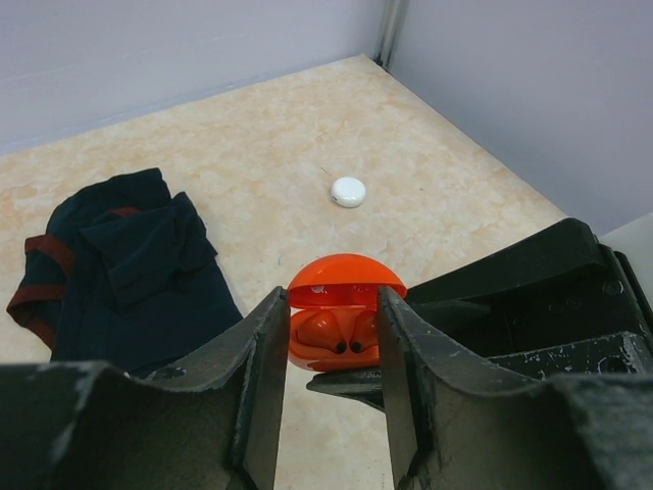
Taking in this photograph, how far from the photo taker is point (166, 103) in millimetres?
638

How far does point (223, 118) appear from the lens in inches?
25.11

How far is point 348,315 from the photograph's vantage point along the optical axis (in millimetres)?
152

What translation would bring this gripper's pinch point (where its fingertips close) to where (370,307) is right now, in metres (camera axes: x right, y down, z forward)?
(0.014, 0.005, 0.006)

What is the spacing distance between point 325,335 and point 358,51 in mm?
796

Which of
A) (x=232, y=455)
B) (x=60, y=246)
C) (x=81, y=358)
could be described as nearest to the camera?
(x=232, y=455)

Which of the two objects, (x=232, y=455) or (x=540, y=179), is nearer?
(x=232, y=455)

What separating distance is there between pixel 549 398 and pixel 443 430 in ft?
0.09

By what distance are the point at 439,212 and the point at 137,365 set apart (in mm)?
428

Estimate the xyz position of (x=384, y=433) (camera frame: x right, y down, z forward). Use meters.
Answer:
(0.052, 0.185, 0.391)

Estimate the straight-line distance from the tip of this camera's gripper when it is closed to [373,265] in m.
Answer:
0.02

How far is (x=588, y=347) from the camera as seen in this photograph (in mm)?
137

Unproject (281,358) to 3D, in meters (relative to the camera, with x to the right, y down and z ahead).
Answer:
(-0.015, 0.034, 0.121)

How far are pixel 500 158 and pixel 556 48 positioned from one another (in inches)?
7.79

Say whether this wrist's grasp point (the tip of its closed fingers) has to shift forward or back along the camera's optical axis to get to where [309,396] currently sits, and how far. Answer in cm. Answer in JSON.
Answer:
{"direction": "forward", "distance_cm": 25.3}

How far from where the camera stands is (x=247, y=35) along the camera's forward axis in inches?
25.29

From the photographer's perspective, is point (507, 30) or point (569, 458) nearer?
point (569, 458)

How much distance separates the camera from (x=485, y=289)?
16.6cm

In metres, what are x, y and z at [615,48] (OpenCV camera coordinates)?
(0.374, -0.259, 0.519)

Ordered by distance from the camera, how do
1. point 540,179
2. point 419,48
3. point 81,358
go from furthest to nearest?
1. point 419,48
2. point 540,179
3. point 81,358

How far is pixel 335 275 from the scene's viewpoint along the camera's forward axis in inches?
5.90

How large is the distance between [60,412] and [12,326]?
0.48 meters

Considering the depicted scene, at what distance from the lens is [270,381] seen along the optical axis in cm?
10.4

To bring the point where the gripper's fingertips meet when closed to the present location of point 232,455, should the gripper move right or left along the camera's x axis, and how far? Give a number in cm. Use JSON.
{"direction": "left", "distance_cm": 1.8}

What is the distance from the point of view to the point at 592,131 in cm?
58.2

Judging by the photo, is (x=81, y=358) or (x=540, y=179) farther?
(x=540, y=179)

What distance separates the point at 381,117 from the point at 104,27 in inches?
16.82
